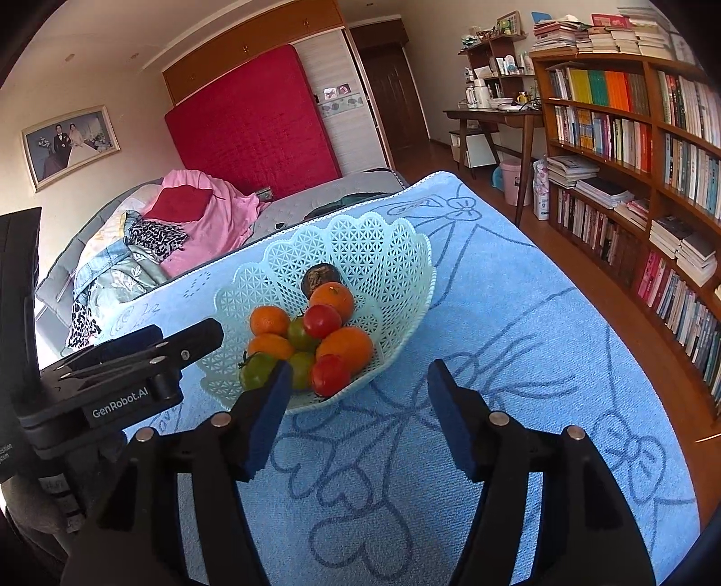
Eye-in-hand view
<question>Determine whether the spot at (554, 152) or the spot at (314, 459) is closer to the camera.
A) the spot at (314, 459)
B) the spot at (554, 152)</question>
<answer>A)</answer>
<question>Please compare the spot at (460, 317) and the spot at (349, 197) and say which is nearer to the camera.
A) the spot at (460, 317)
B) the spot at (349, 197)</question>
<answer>A)</answer>
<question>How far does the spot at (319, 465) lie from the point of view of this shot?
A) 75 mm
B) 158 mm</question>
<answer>B)</answer>
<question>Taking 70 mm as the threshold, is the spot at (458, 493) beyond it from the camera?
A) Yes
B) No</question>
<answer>A)</answer>
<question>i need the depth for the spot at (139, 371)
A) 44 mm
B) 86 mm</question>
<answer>B)</answer>
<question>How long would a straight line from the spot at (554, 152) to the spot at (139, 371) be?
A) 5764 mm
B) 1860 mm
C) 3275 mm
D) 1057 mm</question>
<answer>B)</answer>
